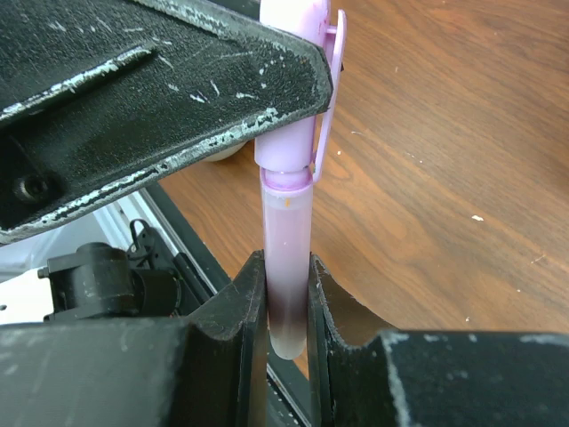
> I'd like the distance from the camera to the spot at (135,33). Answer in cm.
Its depth is about 6.8 cm.
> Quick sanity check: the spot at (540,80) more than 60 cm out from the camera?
Nope
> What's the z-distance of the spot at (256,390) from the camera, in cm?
Roughly 7.3 cm.
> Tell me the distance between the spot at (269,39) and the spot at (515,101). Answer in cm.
My estimate is 32.0 cm.
